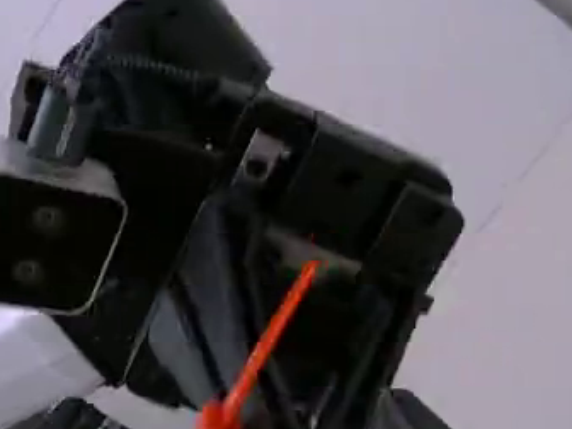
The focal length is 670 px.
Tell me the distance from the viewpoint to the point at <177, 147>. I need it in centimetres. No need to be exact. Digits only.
20
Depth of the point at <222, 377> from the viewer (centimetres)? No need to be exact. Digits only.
15
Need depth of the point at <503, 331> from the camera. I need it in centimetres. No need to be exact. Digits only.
73
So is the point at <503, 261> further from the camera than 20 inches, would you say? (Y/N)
Y
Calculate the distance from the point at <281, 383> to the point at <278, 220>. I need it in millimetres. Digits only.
55
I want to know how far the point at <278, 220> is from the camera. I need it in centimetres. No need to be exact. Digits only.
19
